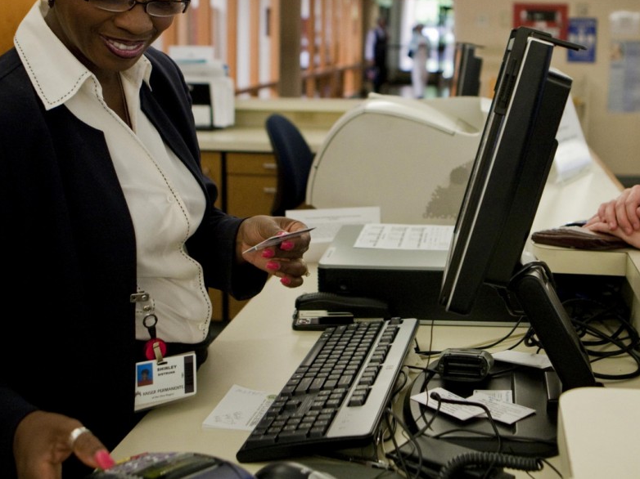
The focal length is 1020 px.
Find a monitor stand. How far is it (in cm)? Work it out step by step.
Location: (516, 379)
Edge pixels: (466, 445), (566, 312)
Size in pixels = sqrt((566 - 466)**2 + (445 - 312)**2) = 166 px
Actual size ~ 20.6 cm
Depth = focal length * actual size / size in pixels = 1020 * 20.6 / 166 = 126.6 cm
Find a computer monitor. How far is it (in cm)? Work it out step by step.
Location: (504, 246)
Edge pixels: (508, 450), (522, 28)
Size in pixels = sqrt((522 - 508)**2 + (450 - 28)**2) = 422 px
Actual size ~ 48.8 cm
Depth = focal length * actual size / size in pixels = 1020 * 48.8 / 422 = 118.0 cm
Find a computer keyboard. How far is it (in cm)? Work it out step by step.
Location: (333, 392)
Edge pixels: (240, 461), (415, 320)
Size in pixels = sqrt((415 - 240)**2 + (461 - 320)**2) = 225 px
Actual size ~ 27.6 cm
Depth = focal length * actual size / size in pixels = 1020 * 27.6 / 225 = 125.1 cm
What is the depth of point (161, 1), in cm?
129.8
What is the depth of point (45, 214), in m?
1.18
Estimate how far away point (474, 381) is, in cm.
133.9
